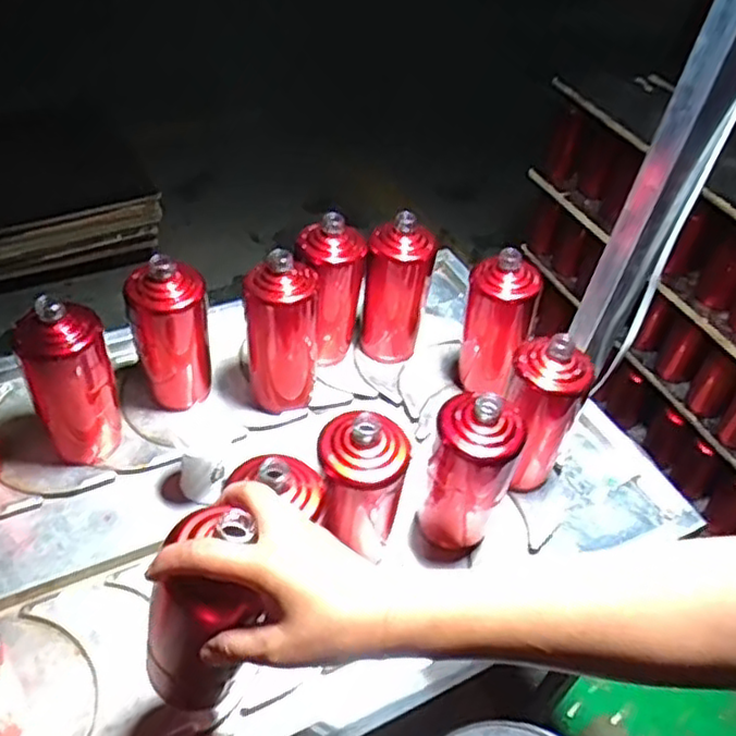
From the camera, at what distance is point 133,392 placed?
88.5 cm

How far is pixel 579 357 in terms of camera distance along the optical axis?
0.727 metres

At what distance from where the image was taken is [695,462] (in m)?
1.677

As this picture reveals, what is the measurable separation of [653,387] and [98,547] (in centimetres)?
132.0

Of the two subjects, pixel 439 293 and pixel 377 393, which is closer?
pixel 377 393

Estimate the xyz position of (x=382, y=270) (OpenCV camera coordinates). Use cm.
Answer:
(1.8, -12.0, 88.1)

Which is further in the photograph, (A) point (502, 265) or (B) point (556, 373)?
(A) point (502, 265)

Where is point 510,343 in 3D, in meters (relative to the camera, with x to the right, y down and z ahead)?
(0.182, -0.031, 0.919)

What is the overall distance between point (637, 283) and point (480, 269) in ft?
0.852

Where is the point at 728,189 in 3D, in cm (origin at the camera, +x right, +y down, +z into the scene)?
(72.4, -35.7, 144.1)

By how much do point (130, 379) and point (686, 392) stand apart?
1.200 metres

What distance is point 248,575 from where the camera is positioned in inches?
16.24

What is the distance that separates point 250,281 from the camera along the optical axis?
77.8 cm

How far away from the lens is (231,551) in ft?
1.371

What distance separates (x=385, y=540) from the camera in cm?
75.0

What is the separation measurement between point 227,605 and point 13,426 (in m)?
0.538

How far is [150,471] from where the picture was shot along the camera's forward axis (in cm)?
78.4

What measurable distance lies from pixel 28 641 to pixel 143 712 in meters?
0.131

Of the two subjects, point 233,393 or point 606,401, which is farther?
point 606,401

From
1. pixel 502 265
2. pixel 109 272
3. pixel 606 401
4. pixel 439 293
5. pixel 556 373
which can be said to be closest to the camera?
pixel 556 373

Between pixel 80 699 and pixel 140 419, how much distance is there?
0.324m

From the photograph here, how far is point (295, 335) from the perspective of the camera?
0.876 metres

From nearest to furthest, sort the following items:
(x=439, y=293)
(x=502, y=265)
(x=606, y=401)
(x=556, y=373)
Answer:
(x=556, y=373) → (x=502, y=265) → (x=439, y=293) → (x=606, y=401)
